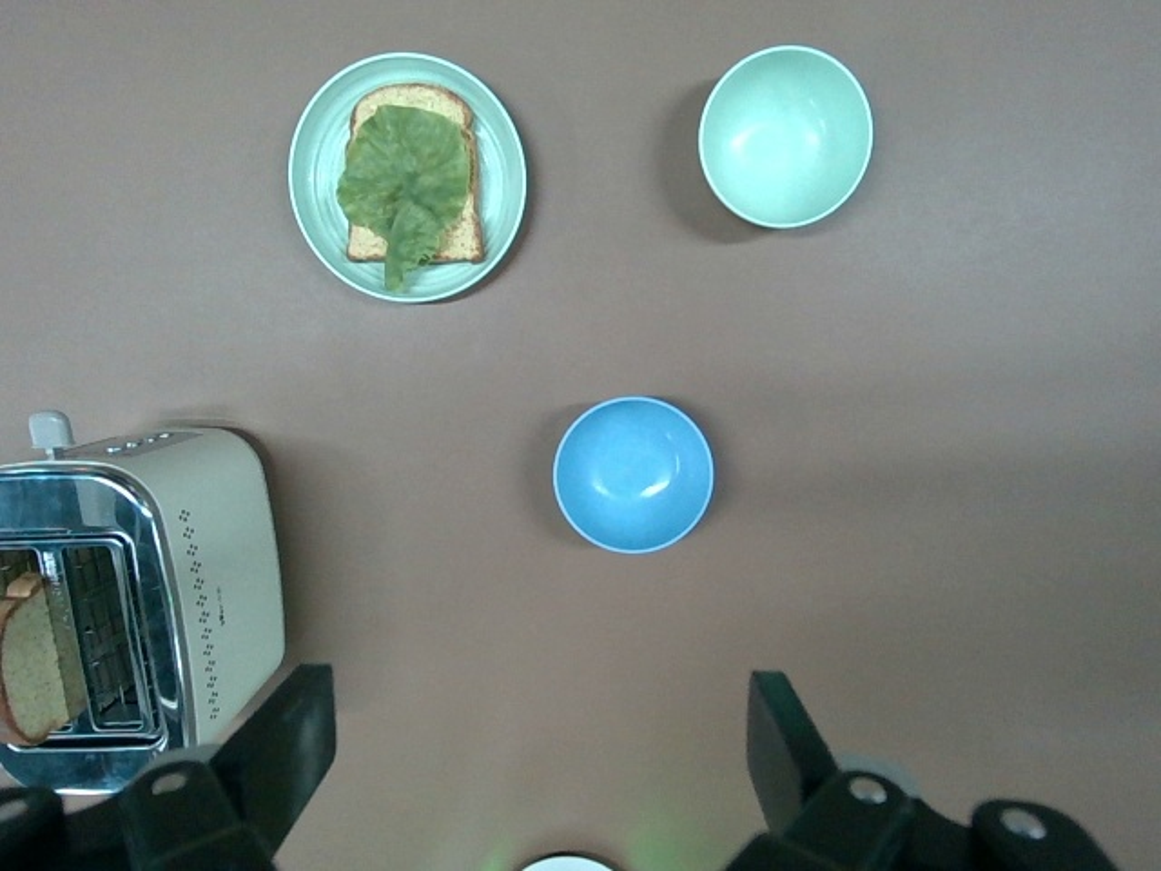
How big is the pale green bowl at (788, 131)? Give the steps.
True span ≈ 13.6 cm
Opposite edges: (785, 46), (785, 227)
Span in pixels = 227 - 46 = 181 px
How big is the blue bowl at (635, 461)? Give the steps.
True span ≈ 13.7 cm
Opposite edges: (554, 474), (712, 474)
Span in pixels = 712 - 554 = 158 px
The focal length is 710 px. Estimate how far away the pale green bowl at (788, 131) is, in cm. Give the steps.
Depth = focal length * true span / span in pixels = 710 * 13.6 / 181 = 53.3 cm
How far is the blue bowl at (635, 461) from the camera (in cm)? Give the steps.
Depth = focal length * true span / span in pixels = 710 * 13.7 / 158 = 61.6 cm
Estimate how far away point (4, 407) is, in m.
0.646
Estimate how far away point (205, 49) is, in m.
0.591
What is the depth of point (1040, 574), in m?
0.659
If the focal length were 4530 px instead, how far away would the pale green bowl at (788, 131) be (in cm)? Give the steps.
Depth = focal length * true span / span in pixels = 4530 * 13.6 / 181 = 340.4 cm
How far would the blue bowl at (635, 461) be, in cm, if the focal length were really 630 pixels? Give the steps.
Depth = focal length * true span / span in pixels = 630 * 13.7 / 158 = 54.6 cm
